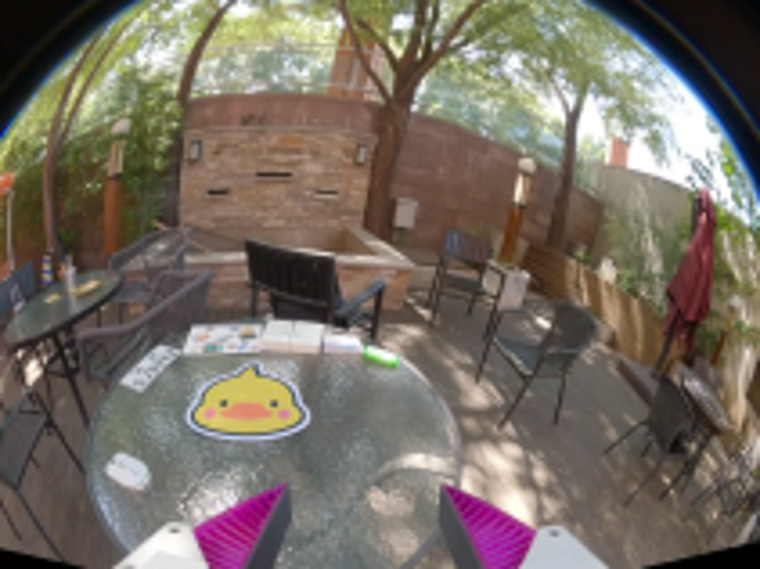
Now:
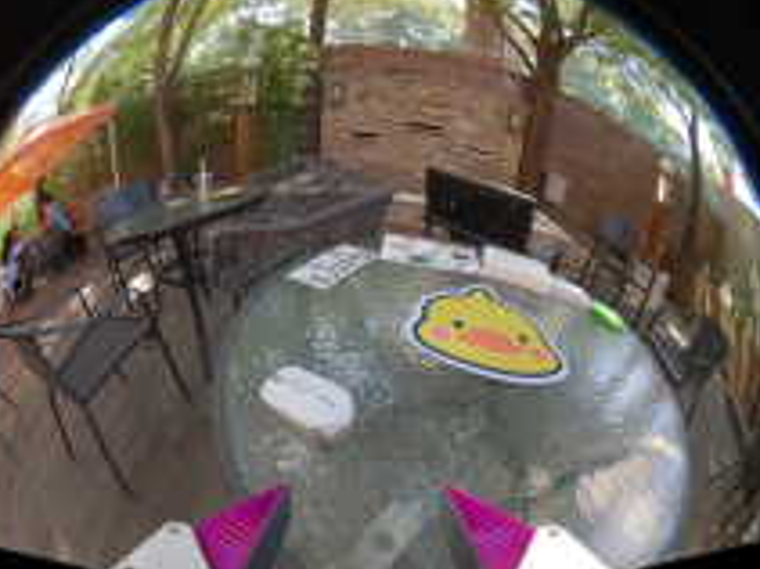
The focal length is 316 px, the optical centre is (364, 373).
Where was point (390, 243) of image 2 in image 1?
[194, 335]
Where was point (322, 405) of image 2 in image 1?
[131, 475]
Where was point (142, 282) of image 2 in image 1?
[34, 368]
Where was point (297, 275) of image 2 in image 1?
[126, 381]
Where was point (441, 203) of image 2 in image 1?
[260, 271]
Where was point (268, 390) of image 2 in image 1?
[108, 469]
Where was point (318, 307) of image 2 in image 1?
[136, 407]
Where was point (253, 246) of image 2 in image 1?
[107, 344]
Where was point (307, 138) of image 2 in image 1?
[166, 202]
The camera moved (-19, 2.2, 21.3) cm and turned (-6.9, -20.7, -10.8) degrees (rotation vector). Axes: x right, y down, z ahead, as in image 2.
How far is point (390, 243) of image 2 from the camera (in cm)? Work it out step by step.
Match in image 1: (194, 335)
Lens distortion: too large to triangulate
Depth ≈ 64.0 cm
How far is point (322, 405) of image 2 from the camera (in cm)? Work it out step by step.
Match in image 1: (131, 475)
Lens distortion: too large to triangulate
Depth ≈ 29.2 cm
